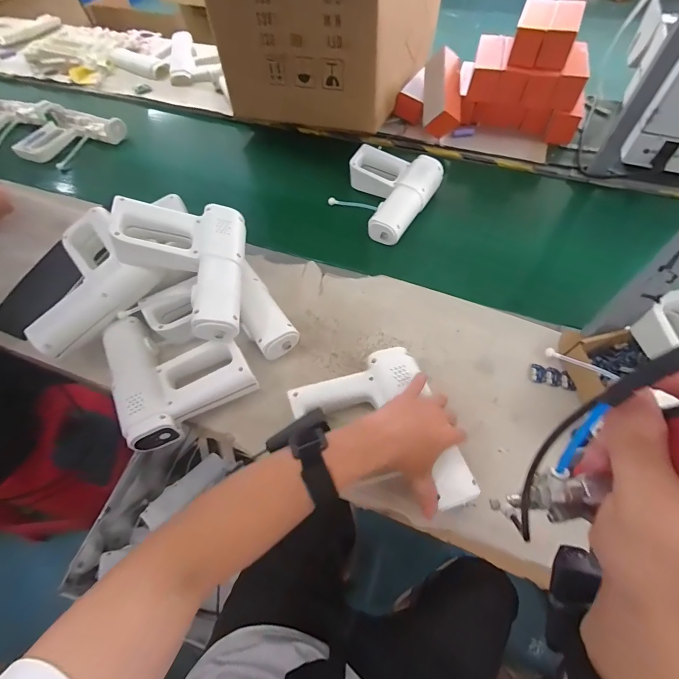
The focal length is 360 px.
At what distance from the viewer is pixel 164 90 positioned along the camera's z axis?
1.07m

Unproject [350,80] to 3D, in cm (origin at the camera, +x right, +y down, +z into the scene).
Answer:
(2.3, -52.6, 73.1)

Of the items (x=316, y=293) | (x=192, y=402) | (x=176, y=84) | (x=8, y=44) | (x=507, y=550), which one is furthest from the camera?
(x=8, y=44)

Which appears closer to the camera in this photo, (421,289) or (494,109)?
(421,289)

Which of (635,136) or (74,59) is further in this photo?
(74,59)

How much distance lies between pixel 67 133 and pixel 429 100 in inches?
35.82

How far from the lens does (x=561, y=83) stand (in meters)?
0.75

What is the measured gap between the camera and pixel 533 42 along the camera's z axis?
2.382ft

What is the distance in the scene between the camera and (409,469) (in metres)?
0.38

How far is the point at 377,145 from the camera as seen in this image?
848 millimetres

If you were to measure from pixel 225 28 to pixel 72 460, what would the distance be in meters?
0.98

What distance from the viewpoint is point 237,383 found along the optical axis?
0.51 meters

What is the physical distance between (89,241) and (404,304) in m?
0.54

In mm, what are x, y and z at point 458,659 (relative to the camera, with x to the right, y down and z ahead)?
(166, 444, 499)

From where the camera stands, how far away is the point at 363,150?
0.76 meters

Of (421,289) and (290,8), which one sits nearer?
(421,289)

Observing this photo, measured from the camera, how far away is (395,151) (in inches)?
33.43

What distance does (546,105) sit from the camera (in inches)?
30.76

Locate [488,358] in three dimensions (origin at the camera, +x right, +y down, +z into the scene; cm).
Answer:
(22.1, 2.9, 53.5)

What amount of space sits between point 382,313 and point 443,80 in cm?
58.5

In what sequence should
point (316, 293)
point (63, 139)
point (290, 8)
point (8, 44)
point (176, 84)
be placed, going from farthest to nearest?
point (8, 44), point (176, 84), point (63, 139), point (290, 8), point (316, 293)

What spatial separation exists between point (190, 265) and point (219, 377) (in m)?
0.21

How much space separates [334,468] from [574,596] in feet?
0.66
